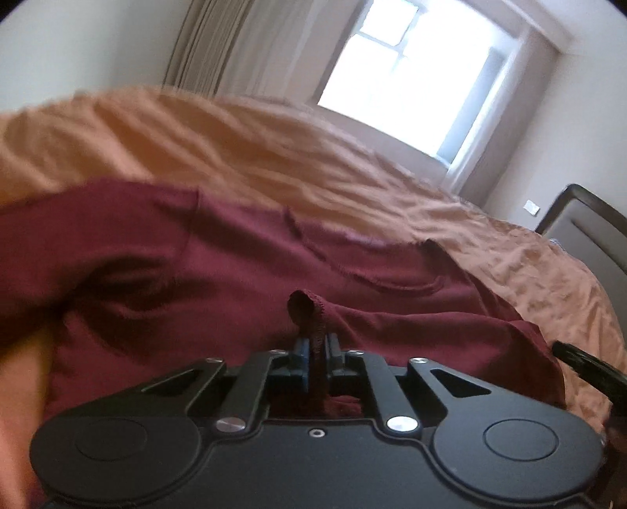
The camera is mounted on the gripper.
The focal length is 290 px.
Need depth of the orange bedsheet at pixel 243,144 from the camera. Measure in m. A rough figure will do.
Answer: roughly 0.4 m
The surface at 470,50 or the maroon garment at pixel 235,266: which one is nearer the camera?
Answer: the maroon garment at pixel 235,266
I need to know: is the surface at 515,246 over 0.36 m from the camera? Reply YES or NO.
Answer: YES
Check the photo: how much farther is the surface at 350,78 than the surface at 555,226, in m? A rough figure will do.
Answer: roughly 1.1 m
